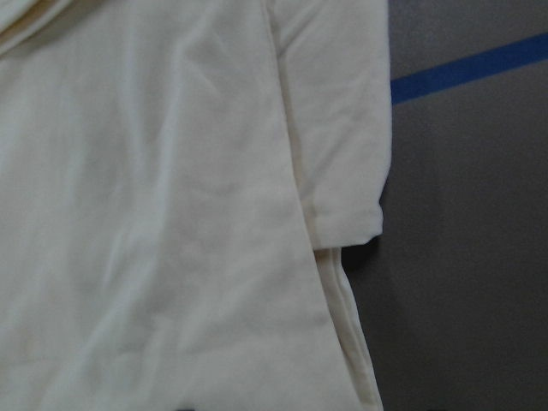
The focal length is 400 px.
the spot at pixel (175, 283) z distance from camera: 16.7 centimeters
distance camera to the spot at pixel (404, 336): 15.9 centimeters
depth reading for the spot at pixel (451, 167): 15.8 centimeters
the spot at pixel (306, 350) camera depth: 15.4 centimeters
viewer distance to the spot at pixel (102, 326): 17.2 centimeters
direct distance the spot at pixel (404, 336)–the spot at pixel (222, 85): 12.9 centimeters
